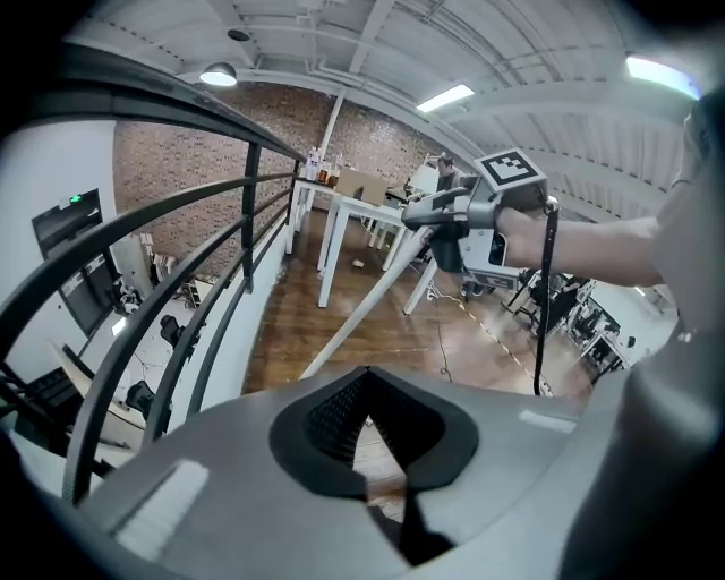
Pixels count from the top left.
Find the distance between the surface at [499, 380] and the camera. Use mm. 1111 mm
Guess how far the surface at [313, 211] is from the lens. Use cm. 340.1 cm
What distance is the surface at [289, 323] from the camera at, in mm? 1012 mm
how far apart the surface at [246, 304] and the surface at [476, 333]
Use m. 2.041 m
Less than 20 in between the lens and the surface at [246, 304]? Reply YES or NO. NO
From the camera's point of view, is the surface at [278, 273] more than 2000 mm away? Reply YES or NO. NO
